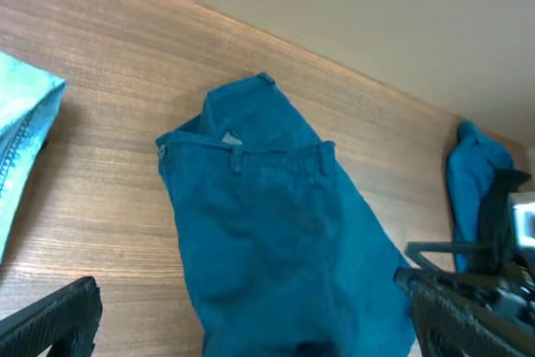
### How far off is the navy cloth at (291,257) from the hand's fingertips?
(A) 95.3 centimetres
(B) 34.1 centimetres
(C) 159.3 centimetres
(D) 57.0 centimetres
(B) 34.1 centimetres

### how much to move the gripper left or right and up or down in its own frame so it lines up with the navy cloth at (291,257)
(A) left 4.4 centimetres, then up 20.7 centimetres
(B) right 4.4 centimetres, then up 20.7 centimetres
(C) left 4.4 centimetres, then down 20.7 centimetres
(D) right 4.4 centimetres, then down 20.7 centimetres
(D) right 4.4 centimetres, then down 20.7 centimetres

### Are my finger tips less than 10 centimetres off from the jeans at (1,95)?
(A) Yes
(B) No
(B) No

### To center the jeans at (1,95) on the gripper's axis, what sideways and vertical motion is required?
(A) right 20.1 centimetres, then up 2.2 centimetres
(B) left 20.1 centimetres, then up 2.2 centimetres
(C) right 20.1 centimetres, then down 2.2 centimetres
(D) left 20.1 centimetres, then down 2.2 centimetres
(B) left 20.1 centimetres, then up 2.2 centimetres

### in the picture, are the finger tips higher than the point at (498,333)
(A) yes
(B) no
(A) yes

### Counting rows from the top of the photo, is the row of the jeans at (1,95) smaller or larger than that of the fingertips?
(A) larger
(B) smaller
(B) smaller

